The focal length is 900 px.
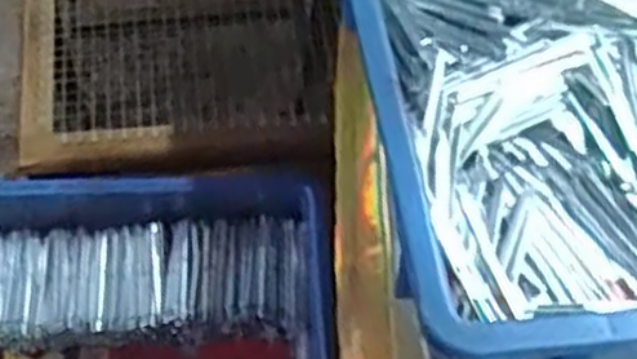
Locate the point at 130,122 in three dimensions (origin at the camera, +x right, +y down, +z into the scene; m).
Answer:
(-0.169, -0.052, 0.799)

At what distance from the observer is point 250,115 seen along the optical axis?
81.7cm

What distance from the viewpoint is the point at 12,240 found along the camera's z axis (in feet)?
2.397

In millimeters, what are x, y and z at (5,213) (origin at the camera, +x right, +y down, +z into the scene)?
(-262, 28, 727)

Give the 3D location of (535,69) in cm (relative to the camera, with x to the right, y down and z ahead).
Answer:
(11.2, -5.7, 50.8)

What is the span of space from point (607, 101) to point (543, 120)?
39 millimetres

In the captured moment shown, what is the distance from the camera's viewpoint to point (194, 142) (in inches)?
31.28

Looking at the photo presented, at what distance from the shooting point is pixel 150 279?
28.19 inches

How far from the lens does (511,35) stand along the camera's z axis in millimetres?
516

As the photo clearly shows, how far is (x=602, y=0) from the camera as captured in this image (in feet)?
1.798

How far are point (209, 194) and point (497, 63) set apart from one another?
1.003ft

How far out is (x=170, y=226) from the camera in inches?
28.98

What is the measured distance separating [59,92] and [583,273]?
51.9 cm

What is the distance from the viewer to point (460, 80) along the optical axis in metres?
0.497

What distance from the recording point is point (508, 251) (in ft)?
1.510
